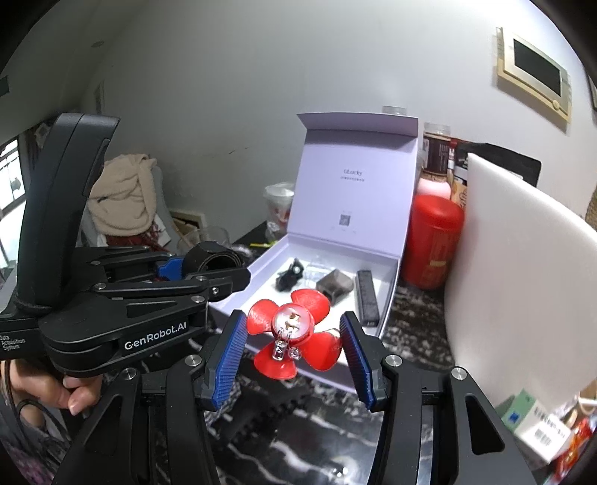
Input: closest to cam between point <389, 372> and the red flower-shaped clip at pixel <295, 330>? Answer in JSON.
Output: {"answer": "point <389, 372>"}
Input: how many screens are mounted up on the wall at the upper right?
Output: there's one screen on the wall there.
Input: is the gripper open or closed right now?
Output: the gripper is open.
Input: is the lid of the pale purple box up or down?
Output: the lid is up, so the box is open.
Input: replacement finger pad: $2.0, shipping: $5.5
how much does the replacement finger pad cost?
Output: $2.0
